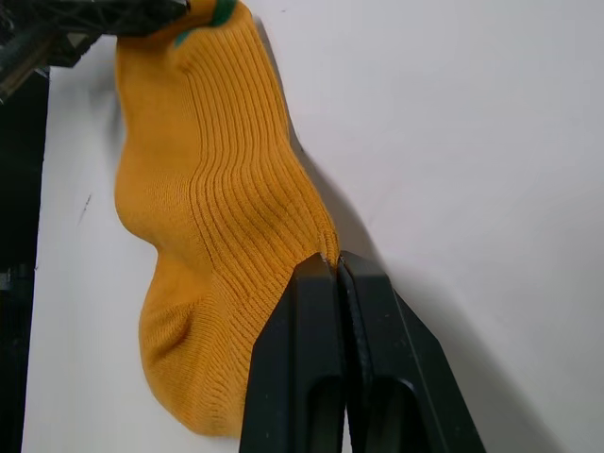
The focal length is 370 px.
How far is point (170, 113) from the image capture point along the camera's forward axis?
0.17m

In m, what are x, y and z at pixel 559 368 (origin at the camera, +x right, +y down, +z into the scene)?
(0.057, 0.031, 0.080)

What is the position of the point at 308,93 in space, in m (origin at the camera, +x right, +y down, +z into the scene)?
(0.003, -0.048, 0.134)

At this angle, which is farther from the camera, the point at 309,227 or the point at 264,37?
the point at 264,37

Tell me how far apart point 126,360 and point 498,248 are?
0.457 ft

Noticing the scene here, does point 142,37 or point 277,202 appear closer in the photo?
point 277,202

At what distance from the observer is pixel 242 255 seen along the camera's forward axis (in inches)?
4.59

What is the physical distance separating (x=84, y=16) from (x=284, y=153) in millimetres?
126

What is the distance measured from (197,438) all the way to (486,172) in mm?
120

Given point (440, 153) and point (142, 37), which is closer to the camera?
point (440, 153)

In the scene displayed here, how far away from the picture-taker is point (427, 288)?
9.8 cm

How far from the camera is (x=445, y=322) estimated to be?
0.305 feet

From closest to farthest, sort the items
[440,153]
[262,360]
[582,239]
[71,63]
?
[262,360] → [582,239] → [440,153] → [71,63]

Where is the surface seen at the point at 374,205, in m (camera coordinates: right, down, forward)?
(0.022, -0.006, 0.111)

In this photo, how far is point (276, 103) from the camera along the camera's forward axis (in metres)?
0.14

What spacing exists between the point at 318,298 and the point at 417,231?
0.05 meters

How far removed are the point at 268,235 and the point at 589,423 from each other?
0.291ft

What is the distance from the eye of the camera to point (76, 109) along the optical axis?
242 mm

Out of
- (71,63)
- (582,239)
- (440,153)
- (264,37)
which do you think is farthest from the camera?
(71,63)

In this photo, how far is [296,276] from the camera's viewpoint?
79mm

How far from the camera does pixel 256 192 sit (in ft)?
0.39

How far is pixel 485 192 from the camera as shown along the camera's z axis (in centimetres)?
9.8
